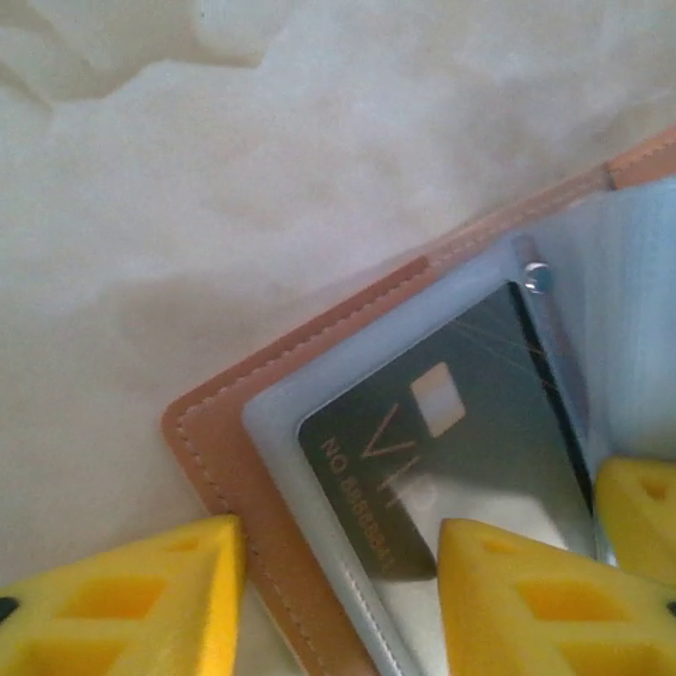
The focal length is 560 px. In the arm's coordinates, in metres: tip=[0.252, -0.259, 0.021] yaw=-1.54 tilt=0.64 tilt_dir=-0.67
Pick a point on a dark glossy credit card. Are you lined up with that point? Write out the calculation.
Dark glossy credit card: pixel (457, 423)
Spot straight below the gripper: (340, 544)
Error right in the picture ≈ 0.023 m
Error up in the picture ≈ 0.019 m
Picture right, in the arm's axes = (cos(yaw), sin(yaw)) = (cos(-1.54), sin(-1.54)) = (0.031, -1.000)
Picture up, in the arm's axes = (-sin(yaw), cos(yaw)) = (1.000, 0.031)
Move = error right × picture right + error up × picture up = 0.023 × (0.031, -1.000) + 0.019 × (1.000, 0.031) = (0.020, -0.022) m
New position = tip + move = (0.252, -0.259) + (0.020, -0.022) = (0.272, -0.281) m
Distance to move = √(0.020² + (-0.022)²) = 0.030 m
Lined up (within 0.02 m)? 0.030 ≥ 0.02, so no
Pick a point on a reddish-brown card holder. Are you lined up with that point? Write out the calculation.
Reddish-brown card holder: pixel (230, 447)
Spot straight below the gripper: (340, 544)
Error right in the picture ≈ -0.017 m
Error up in the picture ≈ 0.017 m
Picture right, in the arm's axes = (cos(yaw), sin(yaw)) = (cos(-1.54), sin(-1.54)) = (0.031, -1.000)
Picture up, in the arm's axes = (-sin(yaw), cos(yaw)) = (1.000, 0.031)
Move = error right × picture right + error up × picture up = -0.017 × (0.031, -1.000) + 0.017 × (1.000, 0.031) = (0.016, 0.018) m
New position = tip + move = (0.252, -0.259) + (0.016, 0.018) = (0.268, -0.241) m
Distance to move = √(0.016² + 0.018²) = 0.024 m
Lined up (within 0.02 m)? 0.024 ≥ 0.02, so no
